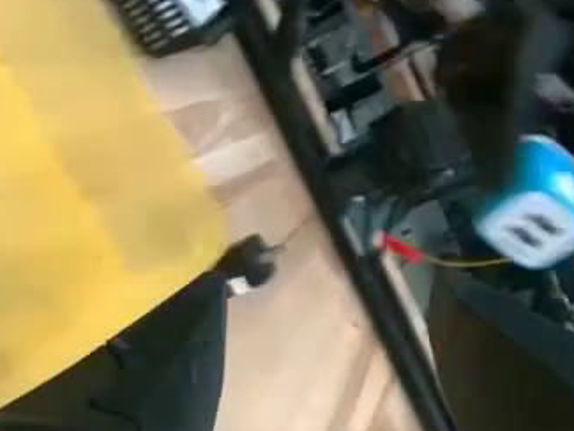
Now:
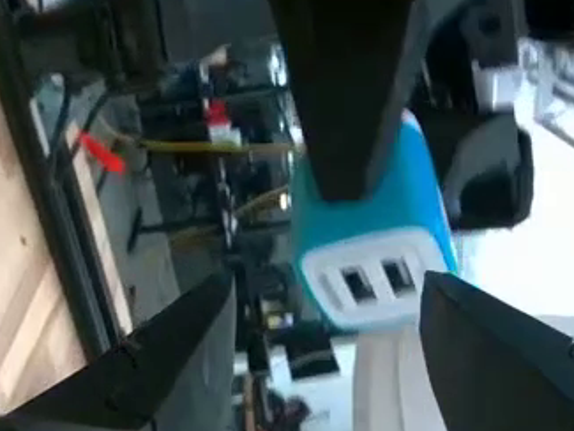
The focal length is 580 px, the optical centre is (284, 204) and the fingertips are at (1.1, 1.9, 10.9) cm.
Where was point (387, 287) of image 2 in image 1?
[545, 233]
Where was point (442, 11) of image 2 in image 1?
[543, 69]
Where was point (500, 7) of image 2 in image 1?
out of view
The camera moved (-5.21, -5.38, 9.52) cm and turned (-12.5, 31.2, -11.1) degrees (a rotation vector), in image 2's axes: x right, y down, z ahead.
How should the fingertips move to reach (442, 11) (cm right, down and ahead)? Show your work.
In image 1: (543, 69)
Lens distortion: small
With the camera's turn undone = (543, 69) rotated by (12.5, -31.2, 11.1) degrees = (250, -33)
Shift in x = 250 - 442 = -192 px
Pixels from centre = 250 - 284 = -34 px
Depth = (focal length * move right - pixels from centre * move ahead) / shift = (580 * (-5.21) - (-34) * 9.52) / (-192) = (-3021.8 - (-323.68)) / (-192) = -2698.12 / (-192) = 14.1 cm
Right of the camera = (x - centre x) * depth / focal length = (442 - 284) * 14.1 / 580 = 3.8 cm
Down from the camera = (y - centre y) * depth / focal length = (11 - 204) * 14.1 / 580 = -4.7 cm
From the fingertips = (right, down, depth) - fingertips = (3.8, -4.7, 14.1) - (1.1, 1.9, 10.9) = (2.7, -6.6, 3.2) cm
Between the fingers? no
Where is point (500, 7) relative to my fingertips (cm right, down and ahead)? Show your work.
In image 1: out of view, so can't triangulate
Depth by eye ≈ 18.1 cm
Right of the camera = (x - centre x) * depth / focal length = (500 - 284) * 18.1 / 580 = 6.7 cm
Down from the camera = (y - centre y) * depth / focal length = (7 - 204) * 18.1 / 580 = -6.1 cm
From the fingertips = (right, down, depth) - fingertips = (6.7, -6.1, 18.1) - (1.1, 1.9, 10.9) = (5.6, -8.0, 7.2) cm
Between the fingers? no
